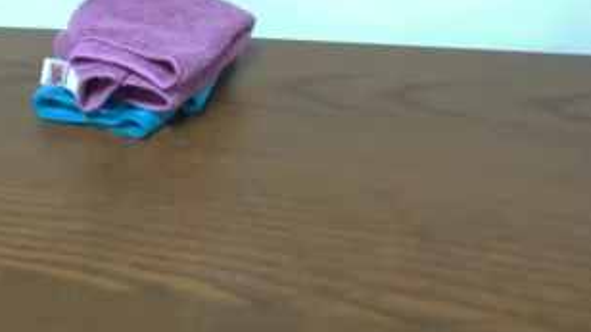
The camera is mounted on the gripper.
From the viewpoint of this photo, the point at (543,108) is 532 mm away.
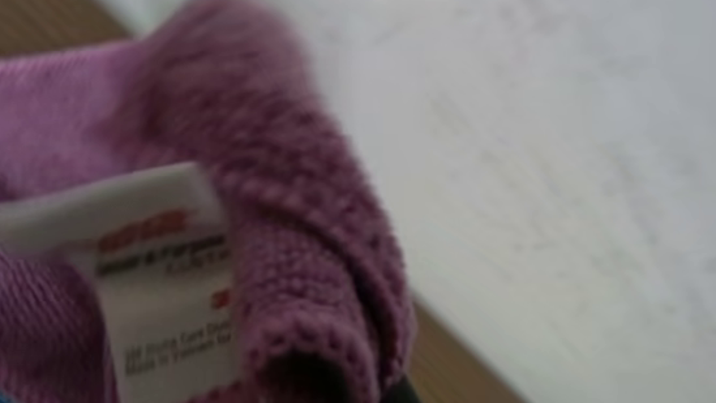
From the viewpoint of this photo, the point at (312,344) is 76 mm away.
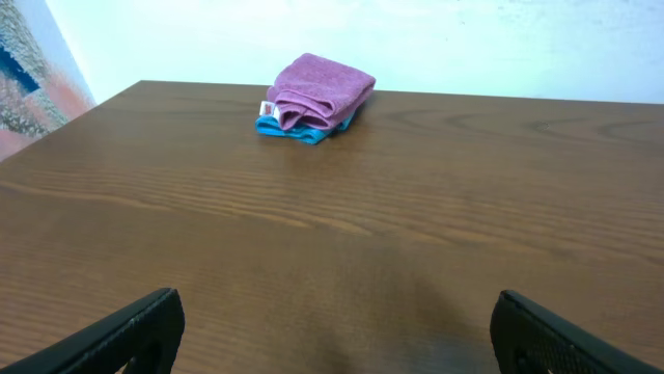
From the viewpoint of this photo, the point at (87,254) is 323 mm away.
